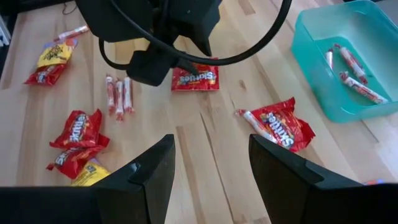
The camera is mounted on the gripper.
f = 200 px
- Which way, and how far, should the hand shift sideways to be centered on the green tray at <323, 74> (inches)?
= 6.7 to the right
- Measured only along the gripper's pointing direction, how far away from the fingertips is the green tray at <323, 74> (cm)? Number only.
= 19.4
